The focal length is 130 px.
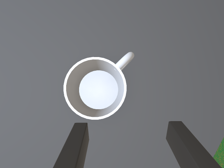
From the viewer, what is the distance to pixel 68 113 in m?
0.234

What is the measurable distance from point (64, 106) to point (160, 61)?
0.632 feet

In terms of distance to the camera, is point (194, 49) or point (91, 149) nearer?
point (91, 149)

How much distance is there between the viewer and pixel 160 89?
0.804 feet

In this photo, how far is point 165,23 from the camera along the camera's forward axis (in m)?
0.254

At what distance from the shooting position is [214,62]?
254 millimetres

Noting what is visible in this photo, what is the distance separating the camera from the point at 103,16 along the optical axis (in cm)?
25.0

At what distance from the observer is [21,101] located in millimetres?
232

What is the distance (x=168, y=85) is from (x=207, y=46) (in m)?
0.107

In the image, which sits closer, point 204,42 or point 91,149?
point 91,149

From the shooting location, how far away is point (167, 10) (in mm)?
256

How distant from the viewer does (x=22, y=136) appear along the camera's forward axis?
22.8cm

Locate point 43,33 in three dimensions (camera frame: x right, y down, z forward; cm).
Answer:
(-12.5, -9.1, 24.2)

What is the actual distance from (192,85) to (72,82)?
21.3cm

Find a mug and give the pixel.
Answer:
(96,86)

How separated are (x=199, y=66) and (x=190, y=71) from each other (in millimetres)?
21

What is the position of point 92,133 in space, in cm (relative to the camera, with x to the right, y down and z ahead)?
(-3.3, 8.7, 23.4)
